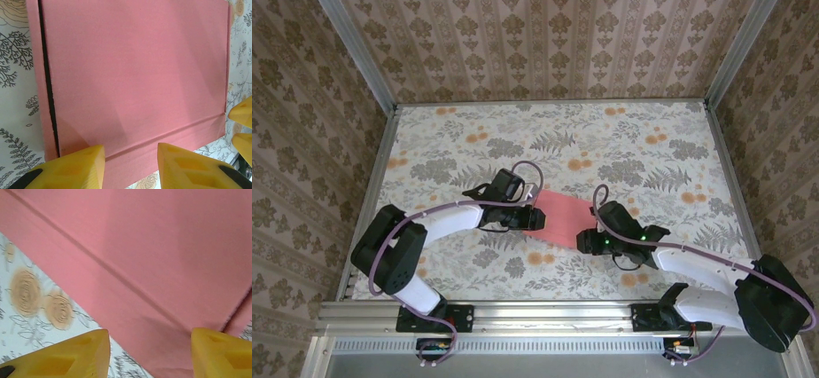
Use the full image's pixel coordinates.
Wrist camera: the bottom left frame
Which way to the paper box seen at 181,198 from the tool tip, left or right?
Going by the photo, right.
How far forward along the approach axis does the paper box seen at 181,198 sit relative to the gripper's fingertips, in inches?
Still 1.3 inches.
